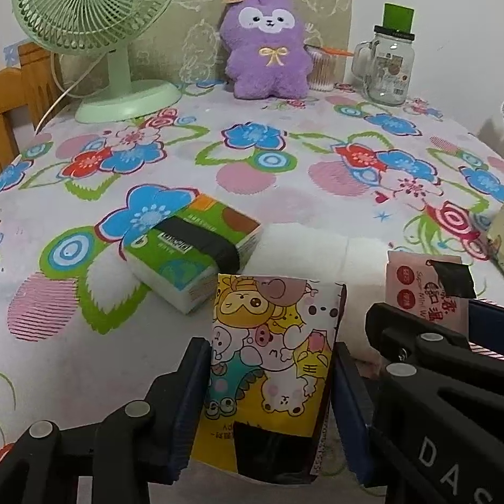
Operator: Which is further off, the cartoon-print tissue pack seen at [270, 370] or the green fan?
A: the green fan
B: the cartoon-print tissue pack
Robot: A
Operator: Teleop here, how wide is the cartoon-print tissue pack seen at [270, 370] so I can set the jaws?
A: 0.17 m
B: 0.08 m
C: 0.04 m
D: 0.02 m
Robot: C
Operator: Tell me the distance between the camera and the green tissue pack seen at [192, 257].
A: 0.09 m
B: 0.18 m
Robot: B
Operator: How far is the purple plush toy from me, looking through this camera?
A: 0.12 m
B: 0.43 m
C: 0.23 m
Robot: B
